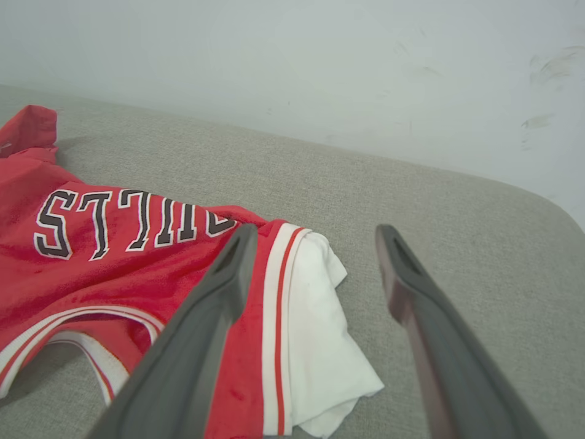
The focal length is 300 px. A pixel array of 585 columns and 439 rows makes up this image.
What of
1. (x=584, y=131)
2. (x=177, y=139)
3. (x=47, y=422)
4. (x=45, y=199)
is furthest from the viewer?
(x=584, y=131)

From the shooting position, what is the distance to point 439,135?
0.53 meters

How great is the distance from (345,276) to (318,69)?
408 mm

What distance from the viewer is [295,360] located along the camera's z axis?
0.19m

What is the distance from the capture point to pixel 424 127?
1.744ft

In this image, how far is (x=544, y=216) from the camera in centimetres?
33.9

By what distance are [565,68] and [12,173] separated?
0.68 meters

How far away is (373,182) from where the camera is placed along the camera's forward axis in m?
0.35

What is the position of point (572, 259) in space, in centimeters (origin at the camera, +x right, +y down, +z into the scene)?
(29.5, 4.3, 29.1)

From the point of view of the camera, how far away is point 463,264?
0.27 m

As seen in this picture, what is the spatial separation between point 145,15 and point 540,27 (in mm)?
635

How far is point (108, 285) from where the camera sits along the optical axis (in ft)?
0.69

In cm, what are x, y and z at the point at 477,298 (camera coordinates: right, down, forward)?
(15.8, 6.8, 24.6)

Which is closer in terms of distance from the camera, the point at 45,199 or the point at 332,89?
the point at 45,199

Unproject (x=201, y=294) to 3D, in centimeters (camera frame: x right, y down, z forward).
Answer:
(-2.3, 1.9, 7.9)

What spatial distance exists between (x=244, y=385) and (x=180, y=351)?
138 mm

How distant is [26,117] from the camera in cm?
31.0

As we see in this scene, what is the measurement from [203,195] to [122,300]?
0.416 ft

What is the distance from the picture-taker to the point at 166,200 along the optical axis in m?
0.24

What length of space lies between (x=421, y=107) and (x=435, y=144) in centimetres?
7.8

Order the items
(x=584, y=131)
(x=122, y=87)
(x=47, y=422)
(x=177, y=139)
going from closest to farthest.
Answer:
(x=47, y=422) → (x=177, y=139) → (x=584, y=131) → (x=122, y=87)

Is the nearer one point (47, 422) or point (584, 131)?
point (47, 422)

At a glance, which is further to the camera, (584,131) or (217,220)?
(584,131)
